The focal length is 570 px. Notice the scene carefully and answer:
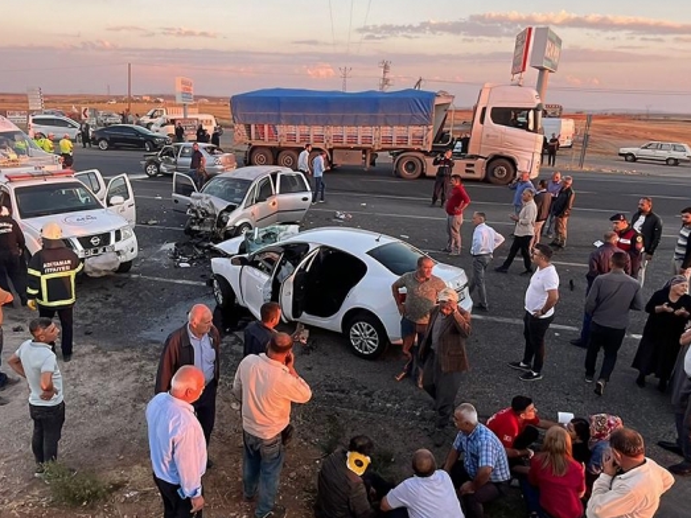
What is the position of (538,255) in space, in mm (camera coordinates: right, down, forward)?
(2164, -38, 6544)

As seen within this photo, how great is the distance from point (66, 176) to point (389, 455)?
8157mm

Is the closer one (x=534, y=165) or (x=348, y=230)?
(x=348, y=230)

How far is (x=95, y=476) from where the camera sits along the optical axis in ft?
15.4

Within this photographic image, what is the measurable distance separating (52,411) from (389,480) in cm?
287

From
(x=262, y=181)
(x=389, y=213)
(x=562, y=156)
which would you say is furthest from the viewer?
(x=562, y=156)

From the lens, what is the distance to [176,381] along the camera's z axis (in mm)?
3481

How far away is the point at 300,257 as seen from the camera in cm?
732

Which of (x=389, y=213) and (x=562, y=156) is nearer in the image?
(x=389, y=213)

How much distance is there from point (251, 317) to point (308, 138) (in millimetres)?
15888

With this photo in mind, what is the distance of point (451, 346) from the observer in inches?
214

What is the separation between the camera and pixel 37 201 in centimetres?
944

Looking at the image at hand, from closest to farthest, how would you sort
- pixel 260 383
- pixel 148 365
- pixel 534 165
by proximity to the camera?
pixel 260 383
pixel 148 365
pixel 534 165

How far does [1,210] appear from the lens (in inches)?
322

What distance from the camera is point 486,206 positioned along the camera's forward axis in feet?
57.4

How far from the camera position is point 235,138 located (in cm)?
2460

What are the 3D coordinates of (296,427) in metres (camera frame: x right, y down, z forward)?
(-0.50, 1.70, 5.68)

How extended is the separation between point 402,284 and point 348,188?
14.0 metres

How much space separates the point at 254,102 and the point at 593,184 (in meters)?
14.0

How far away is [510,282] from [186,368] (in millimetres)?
7835

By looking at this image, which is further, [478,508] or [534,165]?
[534,165]

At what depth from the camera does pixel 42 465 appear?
4.64 metres

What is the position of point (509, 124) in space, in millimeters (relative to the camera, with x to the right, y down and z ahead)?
(5849, -4830, 20785)
